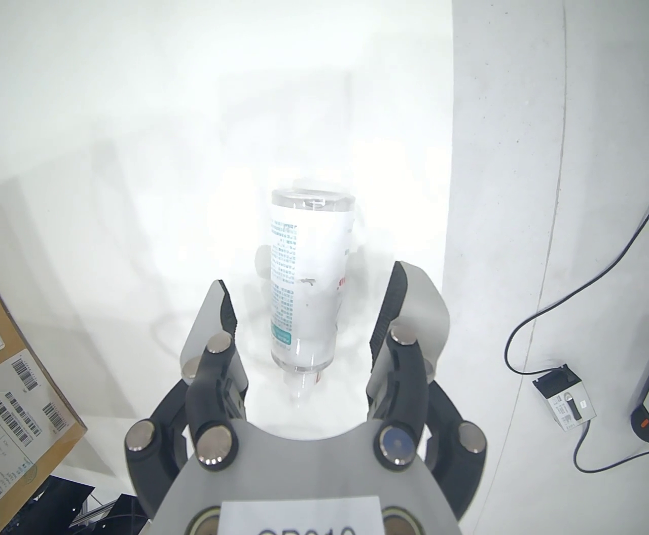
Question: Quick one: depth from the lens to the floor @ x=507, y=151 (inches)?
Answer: The estimated depth of the floor @ x=507, y=151 from the camera is 23.9 inches.

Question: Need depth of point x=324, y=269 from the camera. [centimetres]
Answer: The z-distance from the camera to point x=324, y=269 is 10.7 centimetres.

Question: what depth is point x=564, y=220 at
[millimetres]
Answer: The camera is separated from point x=564, y=220 by 646 millimetres.

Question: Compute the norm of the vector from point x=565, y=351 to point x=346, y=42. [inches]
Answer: The vector from point x=565, y=351 to point x=346, y=42 has a length of 44.8 inches.

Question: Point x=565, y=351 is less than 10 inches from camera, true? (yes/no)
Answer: No

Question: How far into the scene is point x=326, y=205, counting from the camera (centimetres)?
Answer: The camera is separated from point x=326, y=205 by 9.7 centimetres.

